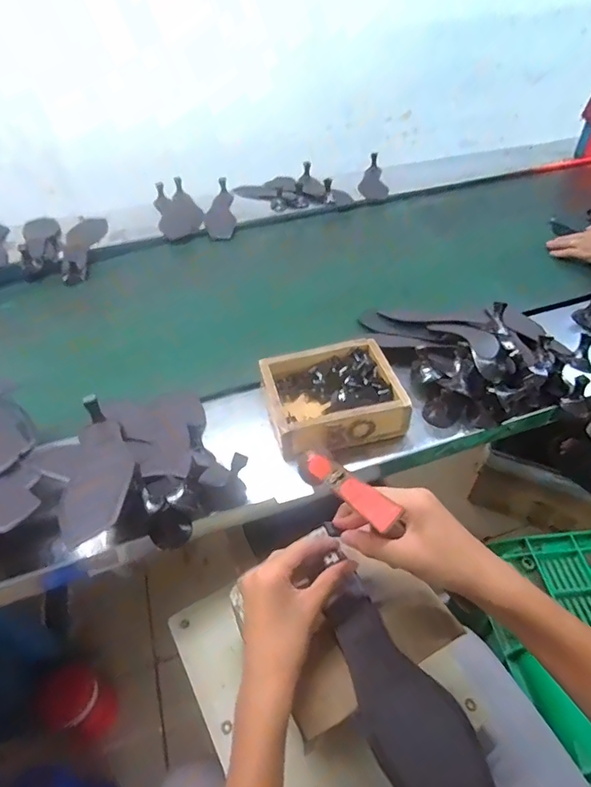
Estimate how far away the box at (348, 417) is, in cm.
65.6
